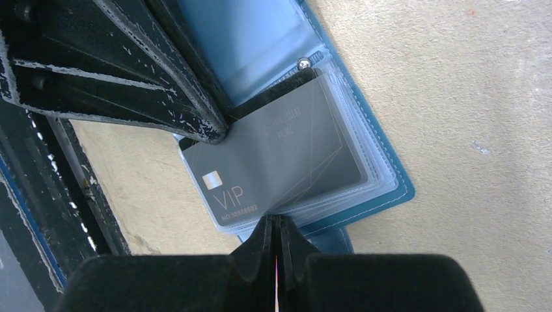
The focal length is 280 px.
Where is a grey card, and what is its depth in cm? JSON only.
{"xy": [282, 162], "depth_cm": 13.7}
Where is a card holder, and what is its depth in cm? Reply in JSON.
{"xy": [258, 36], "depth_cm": 13.2}
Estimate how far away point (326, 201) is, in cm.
13.8
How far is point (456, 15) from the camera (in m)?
0.108
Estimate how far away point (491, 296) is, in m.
0.135
